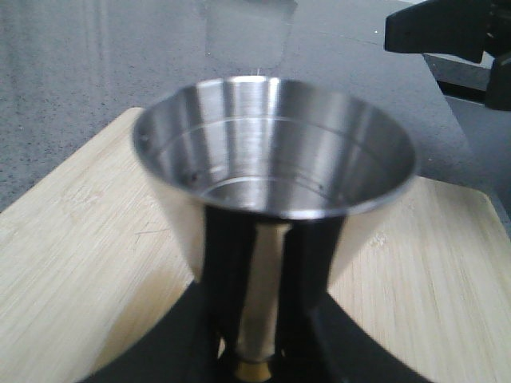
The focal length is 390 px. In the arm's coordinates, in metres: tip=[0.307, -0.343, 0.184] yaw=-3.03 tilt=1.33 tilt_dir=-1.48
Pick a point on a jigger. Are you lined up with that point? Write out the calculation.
Jigger: at (275, 173)
Spot straight below the gripper: (254, 287)
Offset right in the image ≈ -0.002 m
Offset up in the image ≈ -0.006 m, after correcting for the viewing angle (in raw pixels, the point is above the landing spot)
Image right, in the arm's axes = (cos(yaw), sin(yaw)) = (cos(-3.03), sin(-3.03)) = (-0.994, -0.111)
Image up, in the arm's axes = (-sin(yaw), cos(yaw)) = (0.111, -0.994)
Move = offset right × image right + offset up × image up = -0.002 × (-0.994, -0.111) + (-0.006) × (0.111, -0.994) = (0.001, 0.006) m
New position = tip + move = (0.307, -0.343) + (0.001, 0.006) = (0.308, -0.337) m
Distance to move = √(0.001² + 0.006²) = 0.006 m
Lined up (within 0.02 m)? 0.006 < 0.02, so yes
